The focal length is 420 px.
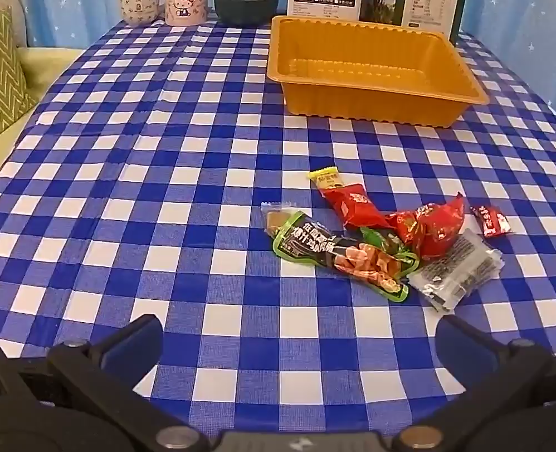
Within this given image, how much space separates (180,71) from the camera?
1.896ft

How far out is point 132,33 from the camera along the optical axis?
0.71 m

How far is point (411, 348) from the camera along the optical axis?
0.941 feet

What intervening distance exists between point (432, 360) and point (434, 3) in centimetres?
57.9

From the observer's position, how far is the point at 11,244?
337 millimetres

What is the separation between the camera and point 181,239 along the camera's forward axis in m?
0.35

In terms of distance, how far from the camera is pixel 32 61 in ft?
3.65

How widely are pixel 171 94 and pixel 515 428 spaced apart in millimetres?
553

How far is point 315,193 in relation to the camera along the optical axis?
40.6 cm

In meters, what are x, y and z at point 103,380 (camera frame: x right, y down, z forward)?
(-0.036, 0.032, 0.076)

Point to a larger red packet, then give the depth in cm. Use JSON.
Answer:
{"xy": [432, 224], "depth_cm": 31.9}

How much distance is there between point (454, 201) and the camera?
0.34 m

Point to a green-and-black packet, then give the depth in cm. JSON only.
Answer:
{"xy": [340, 255], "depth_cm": 32.3}

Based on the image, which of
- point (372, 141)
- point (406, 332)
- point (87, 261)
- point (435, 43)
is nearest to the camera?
point (406, 332)

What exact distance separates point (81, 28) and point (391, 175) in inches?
48.47

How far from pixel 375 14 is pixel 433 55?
0.18m

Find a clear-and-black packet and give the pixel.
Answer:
(457, 269)

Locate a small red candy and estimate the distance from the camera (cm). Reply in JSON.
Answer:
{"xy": [491, 222], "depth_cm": 36.6}

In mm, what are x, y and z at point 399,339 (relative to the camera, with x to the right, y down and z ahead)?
(90, 85, 293)

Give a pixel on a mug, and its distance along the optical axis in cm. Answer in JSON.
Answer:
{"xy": [139, 5], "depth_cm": 71.4}

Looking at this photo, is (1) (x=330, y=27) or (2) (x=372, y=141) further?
(1) (x=330, y=27)

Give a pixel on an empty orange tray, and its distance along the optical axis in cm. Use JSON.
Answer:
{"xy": [367, 102], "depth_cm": 47.4}

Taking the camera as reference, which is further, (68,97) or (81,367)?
(68,97)
